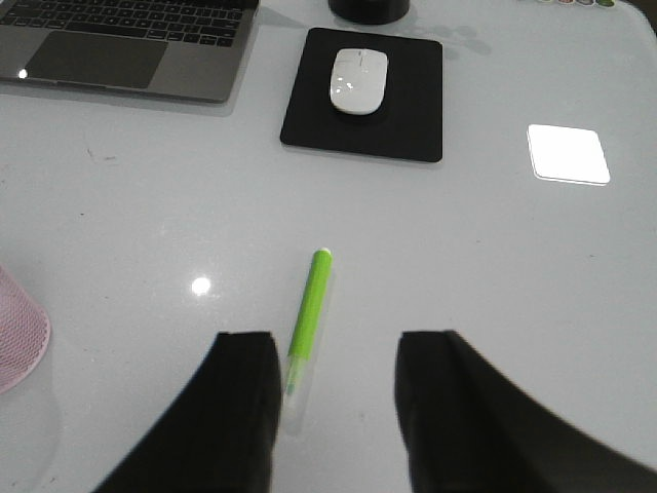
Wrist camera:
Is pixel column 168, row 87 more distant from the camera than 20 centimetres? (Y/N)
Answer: Y
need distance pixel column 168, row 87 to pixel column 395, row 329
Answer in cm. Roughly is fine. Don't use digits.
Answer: thirty-five centimetres
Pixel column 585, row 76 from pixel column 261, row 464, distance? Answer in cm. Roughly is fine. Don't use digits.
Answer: sixty-four centimetres
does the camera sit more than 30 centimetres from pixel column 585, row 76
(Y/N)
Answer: Y
